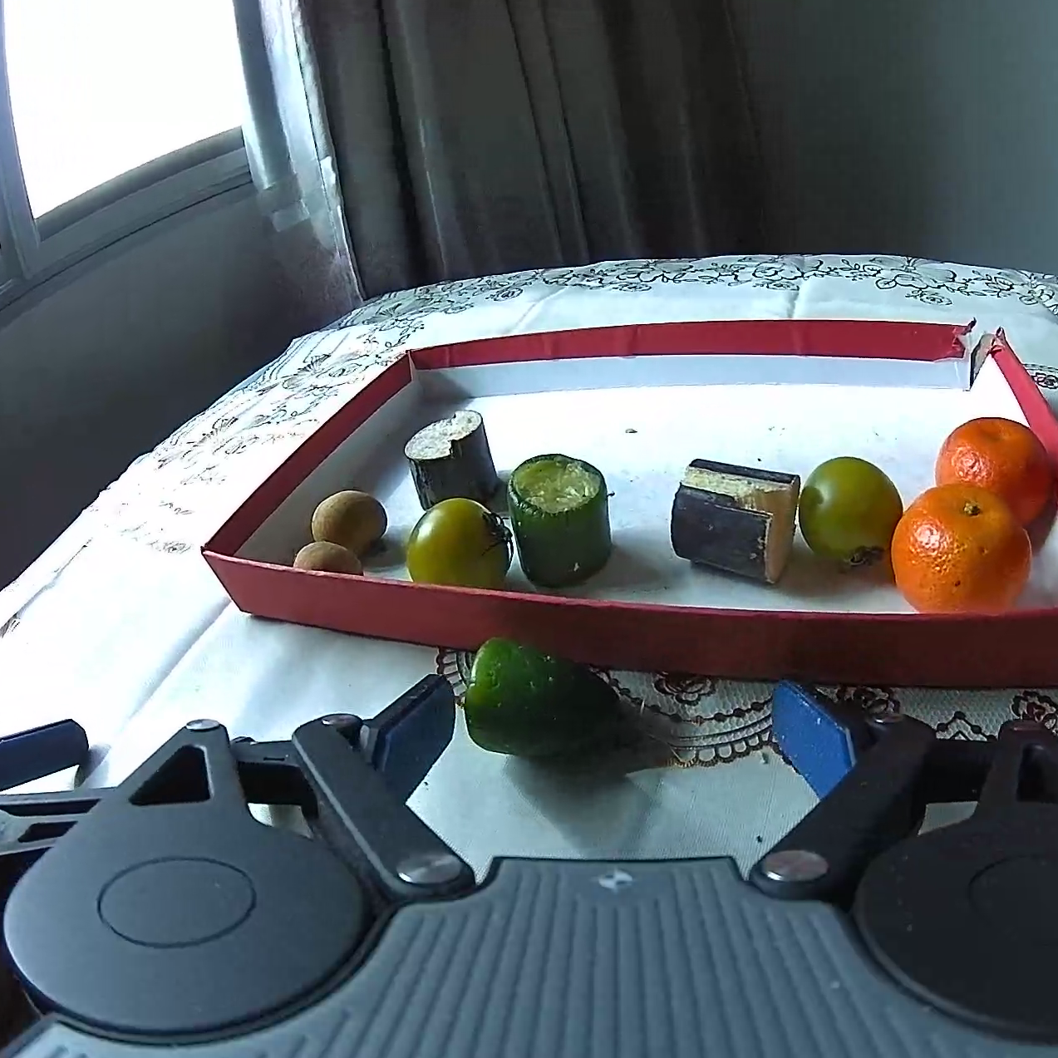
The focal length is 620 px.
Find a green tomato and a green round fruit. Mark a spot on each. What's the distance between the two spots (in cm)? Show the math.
Green tomato: pixel (460, 543), depth ≈ 19.3 cm
Green round fruit: pixel (852, 509), depth ≈ 18.3 cm
Offset in the image plane ≈ 12.3 cm
Depth offset = 19.3 - 18.3 = 1.0 cm
Distance = √(offset in the image plane² + depth offset²) = √(12.3² + 1.0²) = 12.3 cm
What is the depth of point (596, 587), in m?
0.209
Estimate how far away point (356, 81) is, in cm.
54.0
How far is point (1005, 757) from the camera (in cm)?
7.3
